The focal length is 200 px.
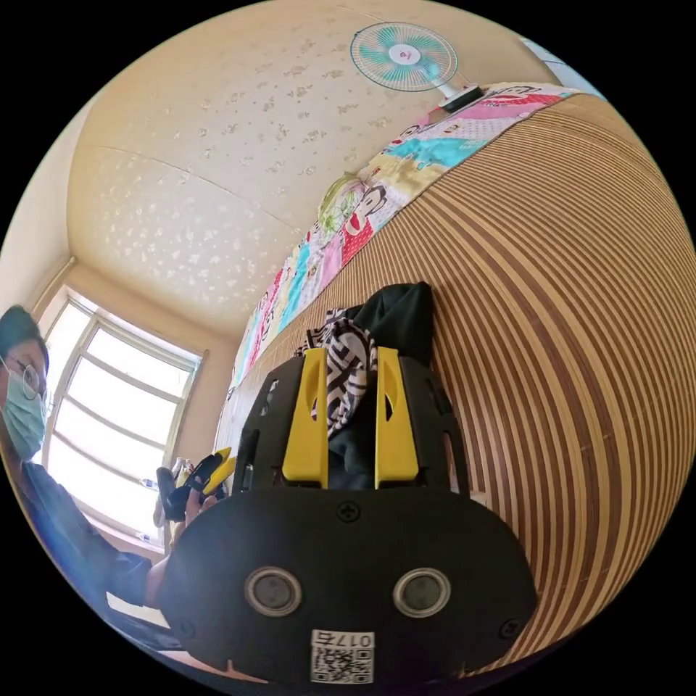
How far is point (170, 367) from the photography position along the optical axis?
1713mm

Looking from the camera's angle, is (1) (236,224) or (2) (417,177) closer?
(2) (417,177)

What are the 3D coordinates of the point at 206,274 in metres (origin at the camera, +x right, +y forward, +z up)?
(-1.114, 1.343, 0.654)

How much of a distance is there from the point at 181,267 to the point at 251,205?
836 mm

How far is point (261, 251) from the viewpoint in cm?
124.7

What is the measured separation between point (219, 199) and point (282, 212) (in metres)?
0.43

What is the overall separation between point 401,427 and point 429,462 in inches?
0.69

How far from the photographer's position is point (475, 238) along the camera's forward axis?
0.601ft

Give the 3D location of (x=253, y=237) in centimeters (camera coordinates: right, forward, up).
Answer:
(-61.7, 115.2, 79.1)

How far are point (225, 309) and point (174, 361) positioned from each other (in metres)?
0.85

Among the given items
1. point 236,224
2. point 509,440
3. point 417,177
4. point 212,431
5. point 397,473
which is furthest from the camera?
point 212,431

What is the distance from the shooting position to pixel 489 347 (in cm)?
14.1

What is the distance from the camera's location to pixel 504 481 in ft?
0.30

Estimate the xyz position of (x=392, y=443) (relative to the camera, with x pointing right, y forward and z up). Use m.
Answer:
(0.017, 0.069, -0.032)

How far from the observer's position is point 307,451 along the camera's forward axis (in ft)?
0.22

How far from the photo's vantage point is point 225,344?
6.365 feet

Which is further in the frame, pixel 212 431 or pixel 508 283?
pixel 212 431

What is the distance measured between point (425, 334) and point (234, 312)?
1904mm

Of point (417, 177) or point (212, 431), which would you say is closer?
point (417, 177)

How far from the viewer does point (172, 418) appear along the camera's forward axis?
1.51 m

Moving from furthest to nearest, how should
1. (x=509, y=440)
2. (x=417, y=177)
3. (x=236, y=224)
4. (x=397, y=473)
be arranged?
(x=236, y=224), (x=417, y=177), (x=509, y=440), (x=397, y=473)

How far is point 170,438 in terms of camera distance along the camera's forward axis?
1387 mm

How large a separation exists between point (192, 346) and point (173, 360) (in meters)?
0.32
